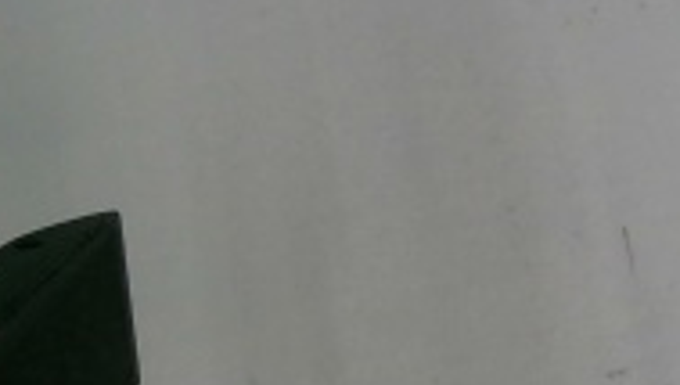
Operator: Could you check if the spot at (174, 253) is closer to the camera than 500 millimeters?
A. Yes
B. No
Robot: A. Yes
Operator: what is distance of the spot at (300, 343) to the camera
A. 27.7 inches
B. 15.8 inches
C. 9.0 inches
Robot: C. 9.0 inches
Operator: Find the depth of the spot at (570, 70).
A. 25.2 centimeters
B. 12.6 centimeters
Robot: A. 25.2 centimeters
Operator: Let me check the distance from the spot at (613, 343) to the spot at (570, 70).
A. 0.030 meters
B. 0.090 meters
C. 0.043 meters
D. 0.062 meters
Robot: B. 0.090 meters
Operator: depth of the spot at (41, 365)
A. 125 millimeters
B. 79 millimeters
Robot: B. 79 millimeters
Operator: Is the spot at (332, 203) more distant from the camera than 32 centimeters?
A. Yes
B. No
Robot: B. No
